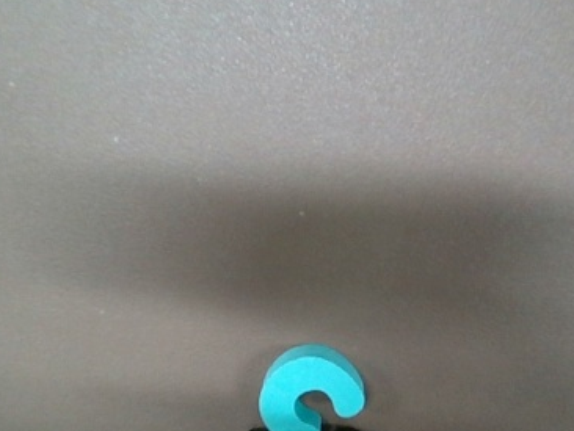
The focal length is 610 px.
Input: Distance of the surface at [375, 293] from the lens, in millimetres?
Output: The camera is 148 millimetres from the surface at [375, 293].
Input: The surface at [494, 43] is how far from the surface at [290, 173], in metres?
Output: About 0.055 metres apart.
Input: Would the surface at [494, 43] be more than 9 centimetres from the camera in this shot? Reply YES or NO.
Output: YES
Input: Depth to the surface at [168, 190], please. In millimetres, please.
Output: That's 148 millimetres.
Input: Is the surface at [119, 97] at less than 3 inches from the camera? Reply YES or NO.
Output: NO
